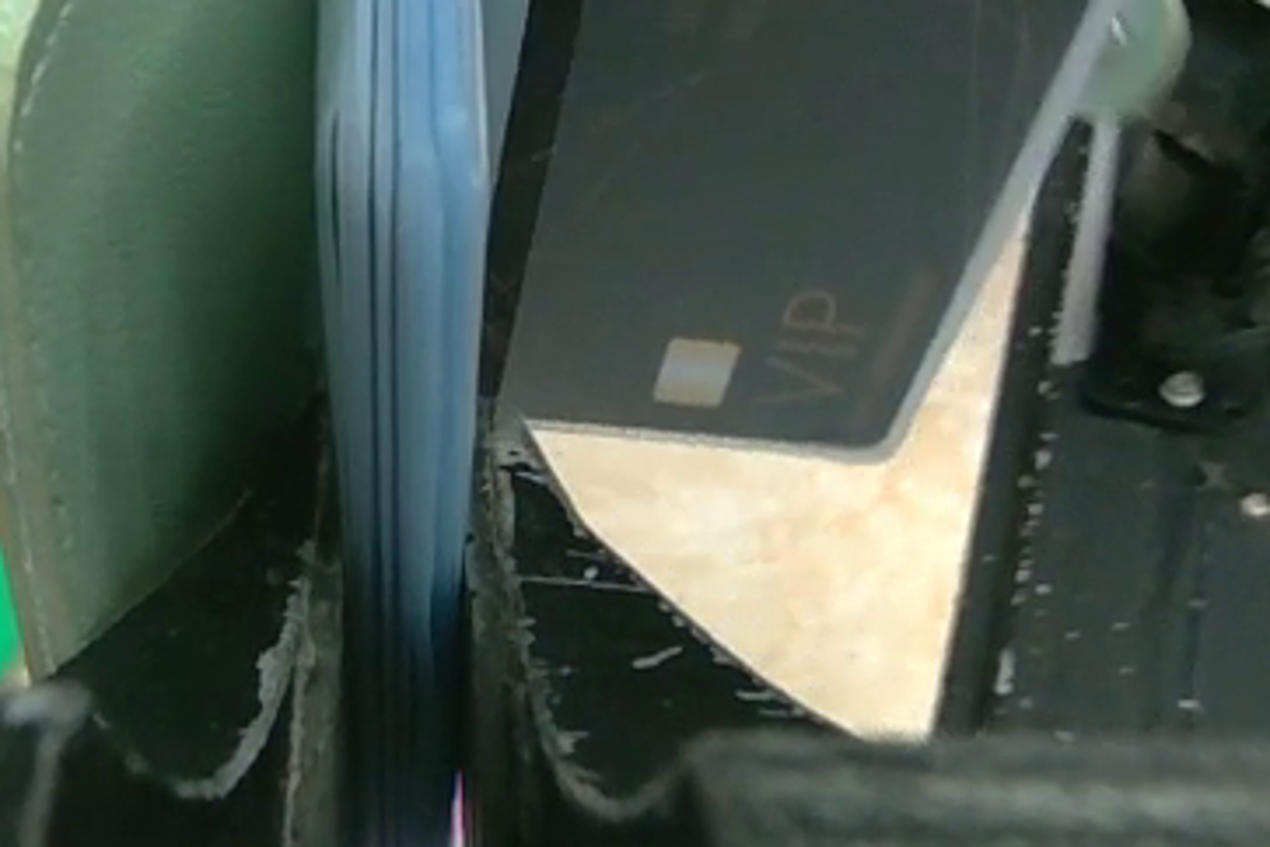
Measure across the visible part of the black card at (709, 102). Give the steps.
Physical size ≈ 5.2 cm
Endpoints: (521, 76), (1040, 148)
Apparent size = √((1040 − 521)² + (148 − 76)²) = 524 px
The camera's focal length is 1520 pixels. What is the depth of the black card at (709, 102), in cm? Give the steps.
Distance from the camera = focal length × physical size / apparent size = 1520 × 5.2 / 524 = 15.1 cm
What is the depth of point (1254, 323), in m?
0.598
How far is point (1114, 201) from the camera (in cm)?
63.4
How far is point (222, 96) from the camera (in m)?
0.101
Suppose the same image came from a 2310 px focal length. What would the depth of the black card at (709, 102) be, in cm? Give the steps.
Distance from the camera = focal length × physical size / apparent size = 2310 × 5.2 / 524 = 22.9 cm
